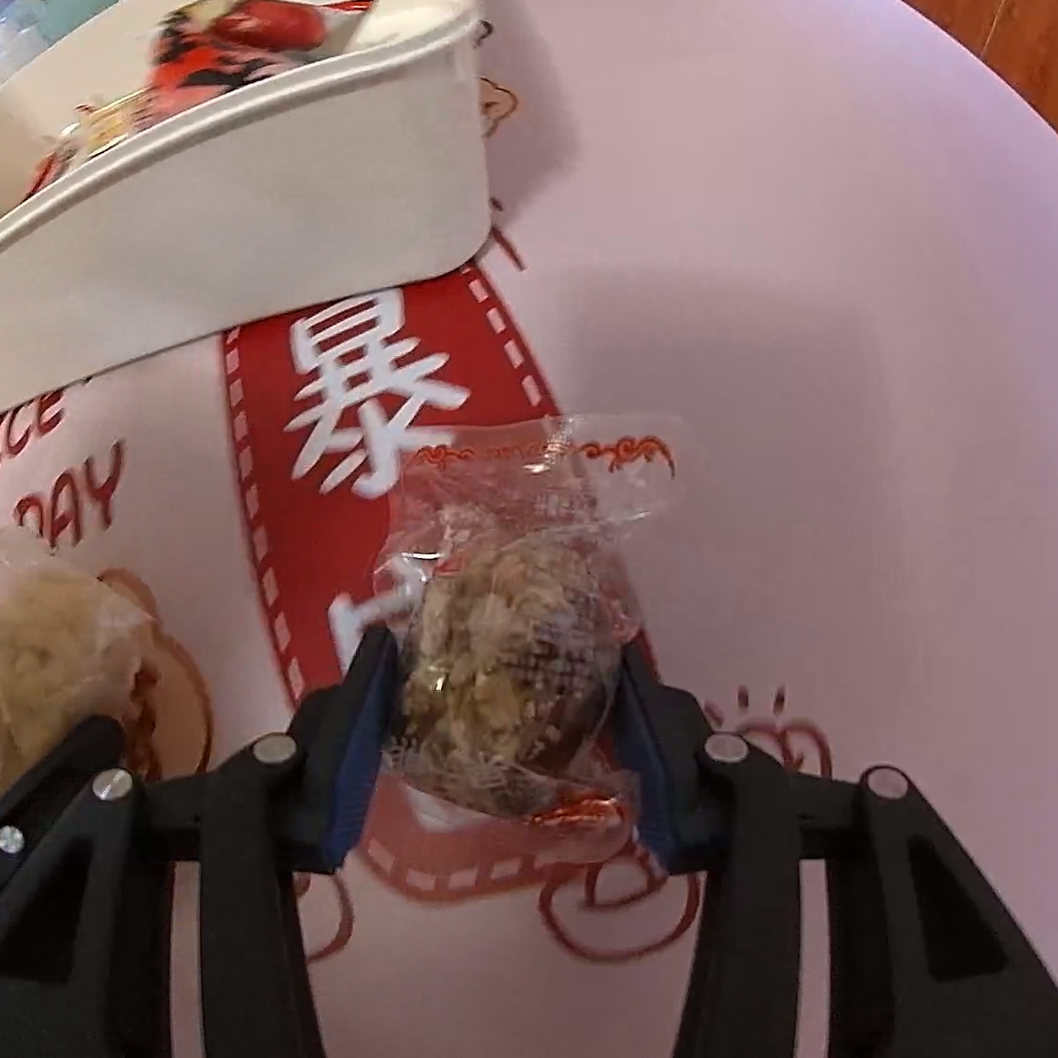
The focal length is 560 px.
After a left-right flip of the image, is the brown nutty snack at [513, 635] to the left or right of the pale snack at [77, 664]? left
Which side edge of the image, left or right, would the pale snack at [77, 664] reach first if pushed sideways along the shortest route out? left
